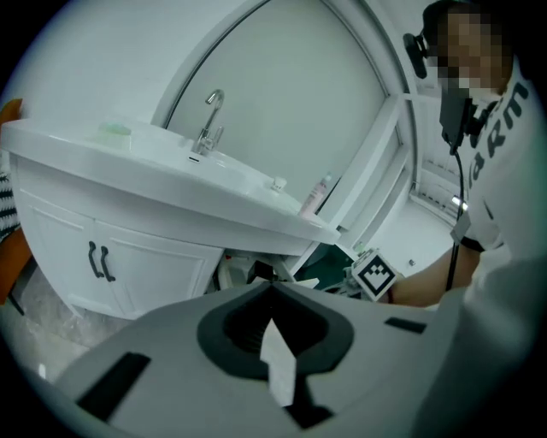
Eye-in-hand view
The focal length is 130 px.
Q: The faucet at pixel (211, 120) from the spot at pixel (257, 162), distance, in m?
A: Approximately 0.479 m.
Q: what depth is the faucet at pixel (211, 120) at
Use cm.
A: About 41.8 cm.
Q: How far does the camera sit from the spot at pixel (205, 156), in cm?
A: It's roughly 49.9 cm from the lens.
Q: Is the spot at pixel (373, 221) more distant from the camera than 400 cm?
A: no
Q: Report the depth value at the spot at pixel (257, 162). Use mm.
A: Somewhere near 877 mm.
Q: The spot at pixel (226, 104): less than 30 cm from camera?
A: no
